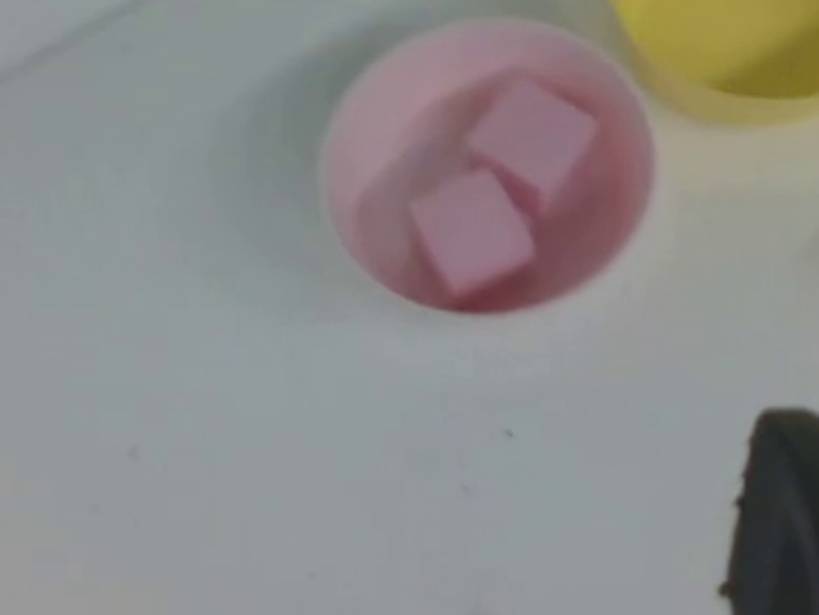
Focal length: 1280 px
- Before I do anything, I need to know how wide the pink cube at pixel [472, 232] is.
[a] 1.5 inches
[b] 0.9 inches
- a
